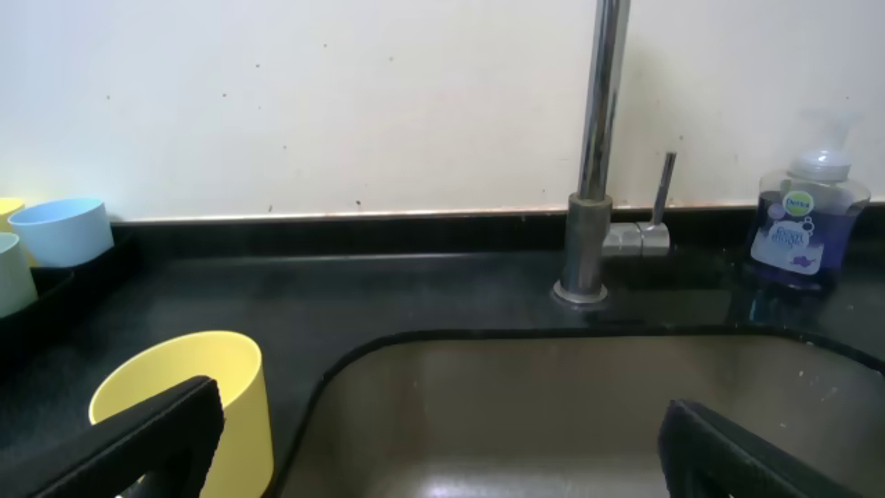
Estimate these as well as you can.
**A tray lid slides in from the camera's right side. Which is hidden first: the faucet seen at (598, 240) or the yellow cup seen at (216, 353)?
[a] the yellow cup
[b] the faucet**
b

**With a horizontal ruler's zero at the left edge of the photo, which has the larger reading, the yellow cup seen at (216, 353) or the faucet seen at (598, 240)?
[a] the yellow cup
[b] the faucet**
b

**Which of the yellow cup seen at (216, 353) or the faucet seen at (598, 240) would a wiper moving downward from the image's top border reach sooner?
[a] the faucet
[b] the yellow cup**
a

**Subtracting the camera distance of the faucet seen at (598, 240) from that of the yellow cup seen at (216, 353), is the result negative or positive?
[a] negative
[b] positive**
a

